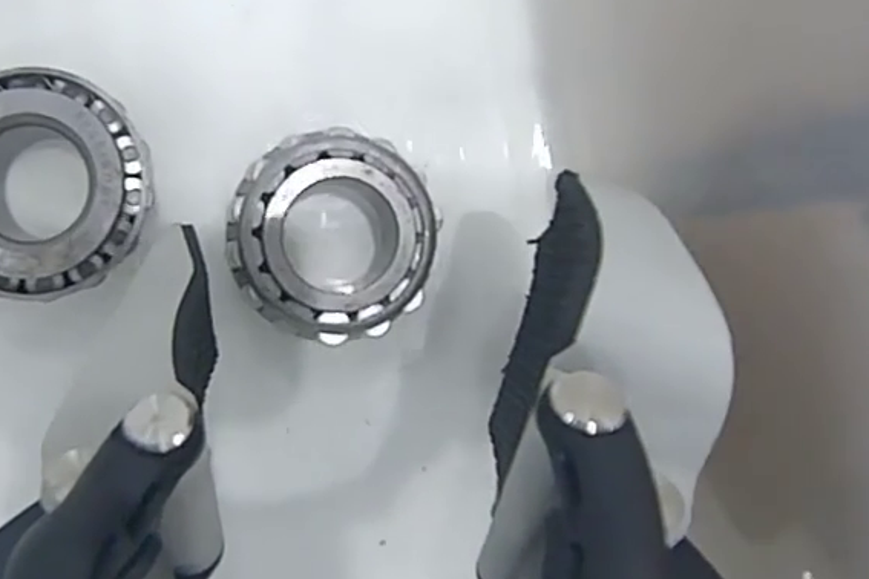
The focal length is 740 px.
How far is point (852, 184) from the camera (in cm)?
7.5
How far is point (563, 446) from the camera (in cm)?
8.0
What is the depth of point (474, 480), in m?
0.138
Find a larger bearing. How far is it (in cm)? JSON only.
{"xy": [29, 202], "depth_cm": 12.7}
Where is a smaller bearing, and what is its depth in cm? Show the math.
Location: (333, 232)
Edges: (300, 335), (362, 134)
Size in the image = √((362 - 300)² + (335 - 134)²) = 210 px
Real size ≈ 3.6 cm
Distance from the camera = focal length · real size / size in the image = 740 · 3.6 / 210 = 12.7 cm
